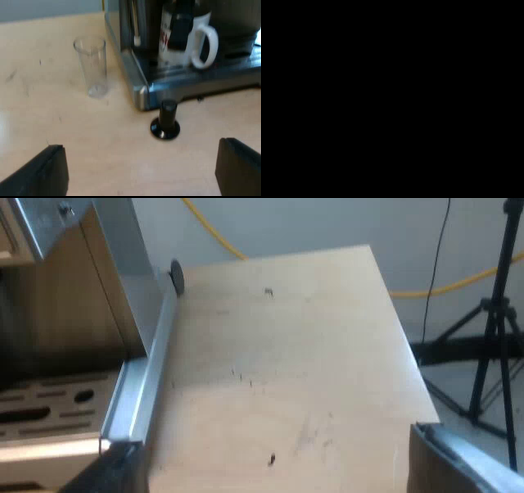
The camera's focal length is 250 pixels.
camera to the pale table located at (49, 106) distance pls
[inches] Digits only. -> 17.9
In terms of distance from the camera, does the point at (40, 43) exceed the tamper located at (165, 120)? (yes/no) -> yes
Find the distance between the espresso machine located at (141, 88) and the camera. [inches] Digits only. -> 16.4
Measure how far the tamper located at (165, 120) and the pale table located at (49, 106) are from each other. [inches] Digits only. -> 8.6
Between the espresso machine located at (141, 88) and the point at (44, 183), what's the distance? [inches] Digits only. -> 13.1
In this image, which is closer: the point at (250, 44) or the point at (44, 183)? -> point at (44, 183)
